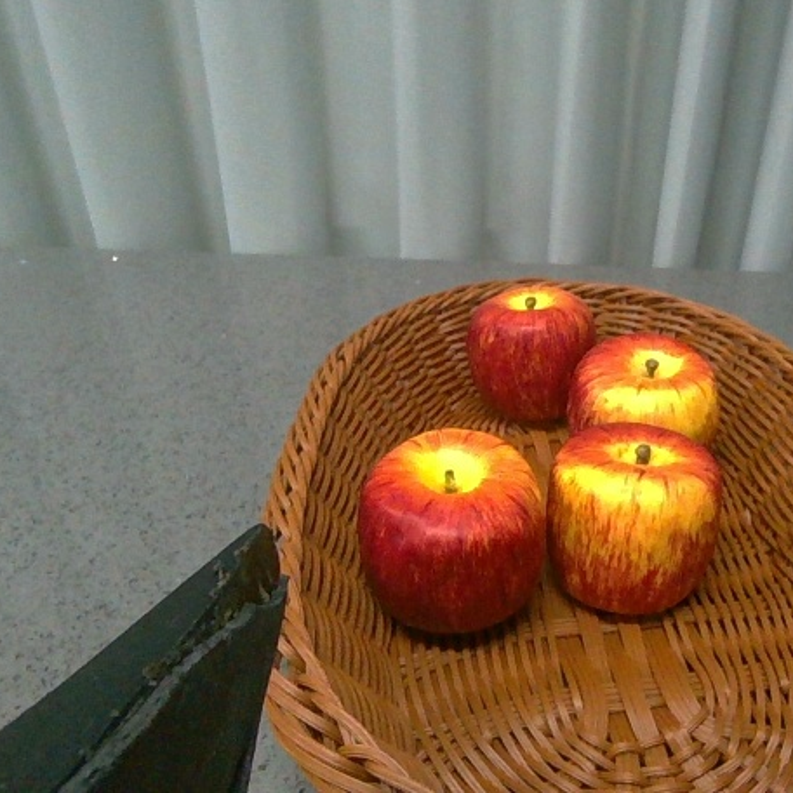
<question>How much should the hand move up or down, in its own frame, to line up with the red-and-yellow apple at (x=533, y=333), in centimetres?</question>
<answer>Down: 8.0 cm.</answer>
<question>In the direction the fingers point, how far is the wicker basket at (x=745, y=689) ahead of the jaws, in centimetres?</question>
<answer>7.7 cm.</answer>
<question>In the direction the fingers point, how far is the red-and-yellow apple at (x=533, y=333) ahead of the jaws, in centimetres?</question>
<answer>23.4 cm.</answer>
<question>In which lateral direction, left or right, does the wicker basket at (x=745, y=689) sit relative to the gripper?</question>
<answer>Right.</answer>
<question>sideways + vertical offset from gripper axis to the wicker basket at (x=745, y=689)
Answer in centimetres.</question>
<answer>Right: 7.9 cm, down: 14.2 cm.</answer>
